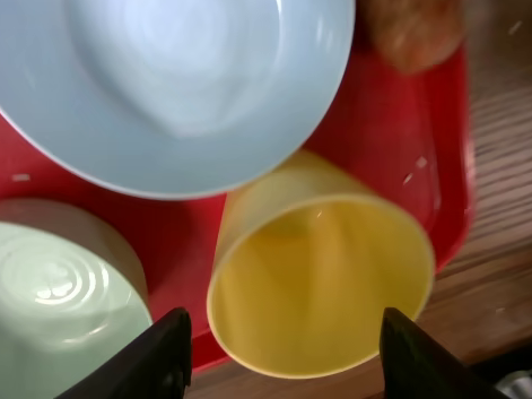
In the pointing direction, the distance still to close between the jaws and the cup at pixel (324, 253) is 2.7 inches.
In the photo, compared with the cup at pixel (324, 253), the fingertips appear lower.
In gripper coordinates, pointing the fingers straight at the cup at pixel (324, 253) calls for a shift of 0.7 inches to the right and 1.0 inches down.
